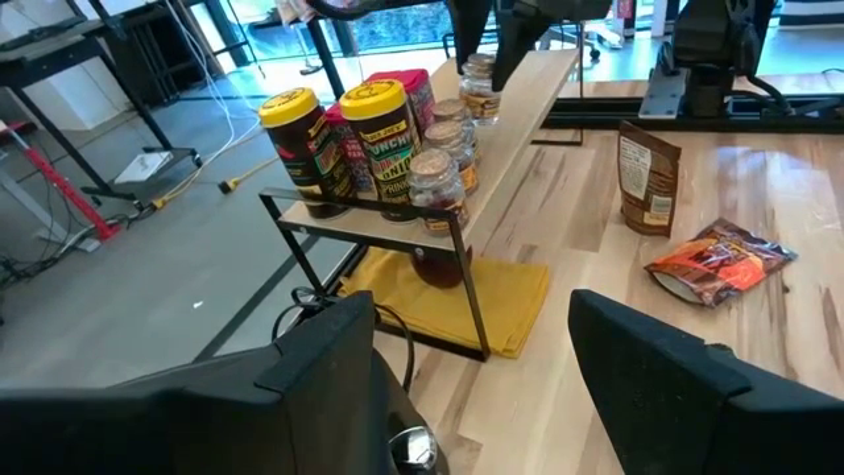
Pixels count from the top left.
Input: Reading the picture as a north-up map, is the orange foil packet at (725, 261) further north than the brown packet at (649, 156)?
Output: No.
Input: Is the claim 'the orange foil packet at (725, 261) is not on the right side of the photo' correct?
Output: No.
